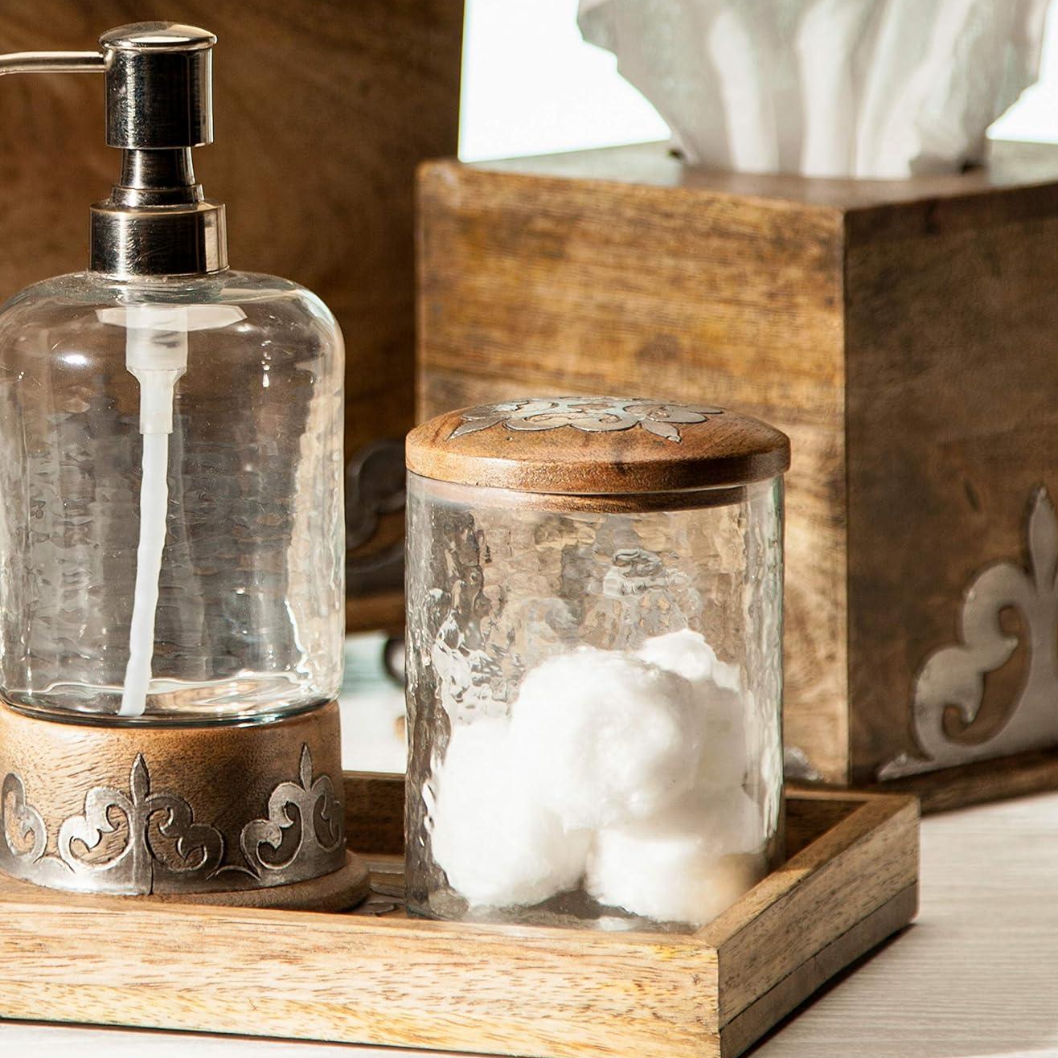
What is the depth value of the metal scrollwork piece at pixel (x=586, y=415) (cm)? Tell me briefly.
Looks like 81.6 cm.
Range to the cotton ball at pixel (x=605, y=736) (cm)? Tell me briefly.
79.0 cm or so.
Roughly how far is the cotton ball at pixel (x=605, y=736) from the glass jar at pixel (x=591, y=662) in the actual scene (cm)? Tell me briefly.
That's roughly 2.2 cm.
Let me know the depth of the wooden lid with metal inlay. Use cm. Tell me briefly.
Roughly 78.9 cm from the viewpoint.
